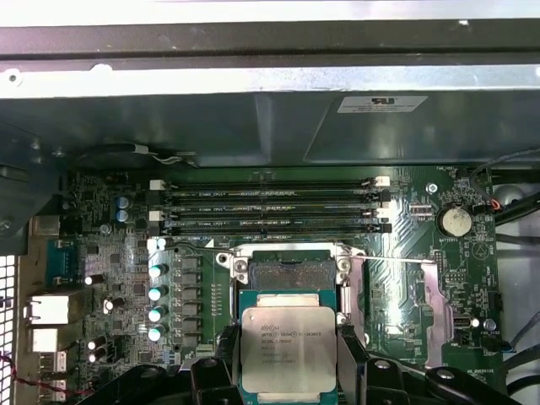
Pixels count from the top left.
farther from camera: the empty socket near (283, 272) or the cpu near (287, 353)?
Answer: The empty socket
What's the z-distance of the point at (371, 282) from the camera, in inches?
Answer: 9.1 in
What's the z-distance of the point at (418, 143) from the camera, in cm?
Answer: 18.5 cm
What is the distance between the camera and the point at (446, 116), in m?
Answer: 0.140 m
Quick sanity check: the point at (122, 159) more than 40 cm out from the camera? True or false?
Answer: False
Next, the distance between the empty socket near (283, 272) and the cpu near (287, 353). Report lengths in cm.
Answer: 8.1 cm
